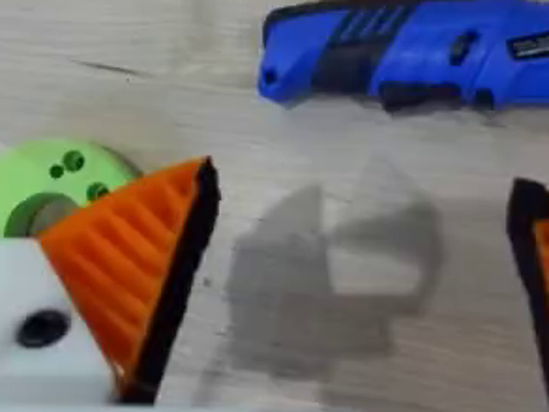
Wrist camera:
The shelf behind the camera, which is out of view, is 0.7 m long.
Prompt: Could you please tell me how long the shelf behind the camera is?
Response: 0.7 m

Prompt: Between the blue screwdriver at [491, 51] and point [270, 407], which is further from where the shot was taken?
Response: Point [270, 407], it's more distant.

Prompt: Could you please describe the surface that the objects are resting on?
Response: A pale, wood-look surface

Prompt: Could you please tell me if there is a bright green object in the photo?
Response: Yes, there is.

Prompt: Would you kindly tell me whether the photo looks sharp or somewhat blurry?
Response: Somewhat blurry

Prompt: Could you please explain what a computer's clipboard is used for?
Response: It temporarily holds copied or cut content so that it can be pasted elsewhere.

